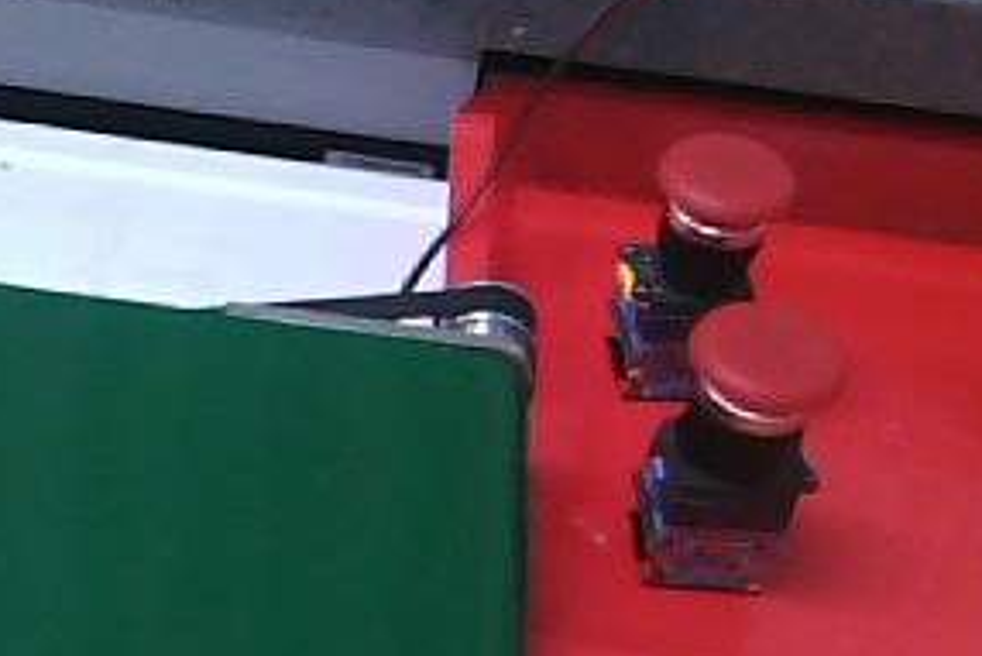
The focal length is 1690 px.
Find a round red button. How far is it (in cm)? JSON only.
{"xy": [770, 362], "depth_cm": 41.3}
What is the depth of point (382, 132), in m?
0.59
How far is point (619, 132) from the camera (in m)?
0.56
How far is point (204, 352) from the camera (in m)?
0.41
